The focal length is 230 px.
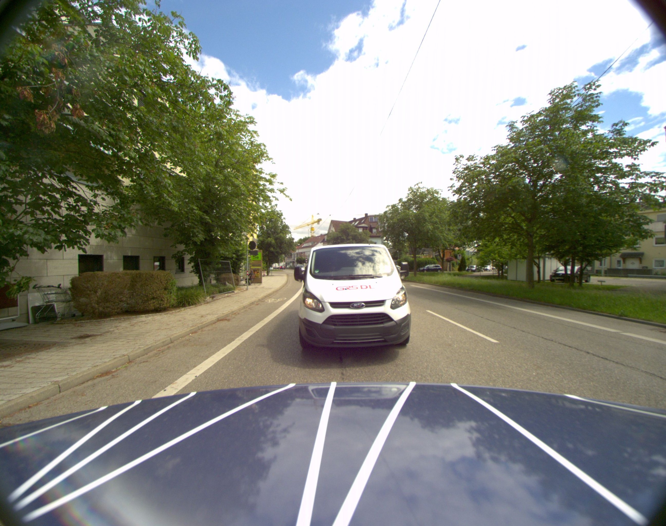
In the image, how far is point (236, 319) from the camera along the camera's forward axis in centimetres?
787

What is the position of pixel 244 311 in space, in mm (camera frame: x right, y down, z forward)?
(-3484, 1784, 9045)

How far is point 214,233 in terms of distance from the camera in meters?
10.3

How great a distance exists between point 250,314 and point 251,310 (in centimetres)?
77

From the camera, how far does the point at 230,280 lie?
1547cm

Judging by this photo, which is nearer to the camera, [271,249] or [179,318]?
[179,318]

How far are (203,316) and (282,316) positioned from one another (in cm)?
282

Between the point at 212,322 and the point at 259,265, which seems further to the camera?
the point at 259,265

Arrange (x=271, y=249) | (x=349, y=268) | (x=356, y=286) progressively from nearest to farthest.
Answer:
(x=356, y=286) → (x=349, y=268) → (x=271, y=249)

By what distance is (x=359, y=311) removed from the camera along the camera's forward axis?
3.41m

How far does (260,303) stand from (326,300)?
26.7ft

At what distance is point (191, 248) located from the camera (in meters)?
10.5

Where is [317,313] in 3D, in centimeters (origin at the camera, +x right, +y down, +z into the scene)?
(-26, 73, 352)

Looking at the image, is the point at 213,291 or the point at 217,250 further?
the point at 213,291

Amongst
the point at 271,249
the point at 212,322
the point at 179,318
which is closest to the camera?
the point at 212,322

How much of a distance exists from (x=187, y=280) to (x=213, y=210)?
4836mm

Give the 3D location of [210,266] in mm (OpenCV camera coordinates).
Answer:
(-6278, 33, 11825)

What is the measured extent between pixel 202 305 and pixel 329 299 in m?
8.53

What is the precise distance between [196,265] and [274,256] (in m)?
24.3

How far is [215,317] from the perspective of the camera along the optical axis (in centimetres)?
807

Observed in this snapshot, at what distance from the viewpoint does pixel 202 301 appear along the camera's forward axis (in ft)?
32.5

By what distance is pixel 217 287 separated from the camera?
14.0 m

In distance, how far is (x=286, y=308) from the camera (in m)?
9.31
